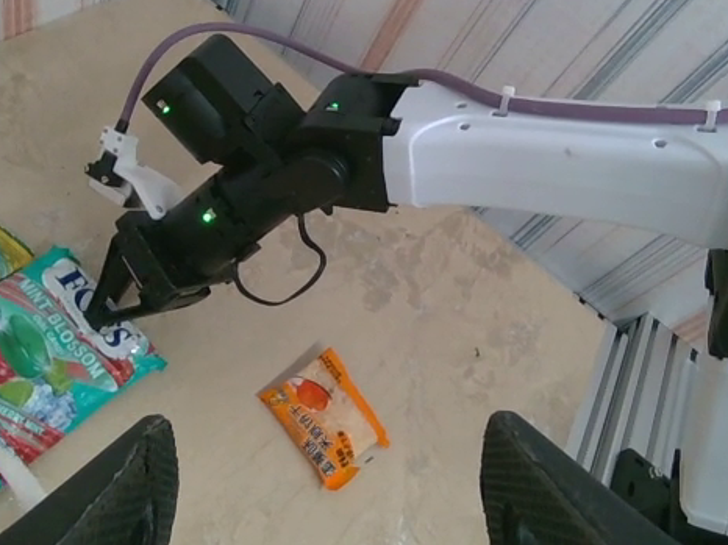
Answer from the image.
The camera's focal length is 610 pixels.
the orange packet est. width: 10 cm
